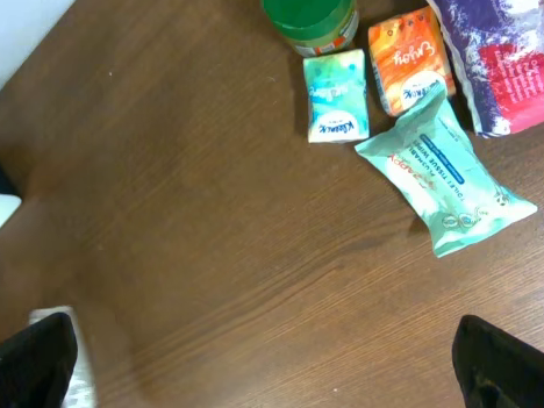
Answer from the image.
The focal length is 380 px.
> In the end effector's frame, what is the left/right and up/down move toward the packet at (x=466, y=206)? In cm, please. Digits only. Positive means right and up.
[15.8, -5.5]
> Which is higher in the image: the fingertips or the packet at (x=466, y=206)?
the packet at (x=466, y=206)
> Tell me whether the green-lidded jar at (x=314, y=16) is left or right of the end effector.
right
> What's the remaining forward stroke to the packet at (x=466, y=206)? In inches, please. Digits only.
7.5
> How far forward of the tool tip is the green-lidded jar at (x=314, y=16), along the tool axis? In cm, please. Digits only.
22.7
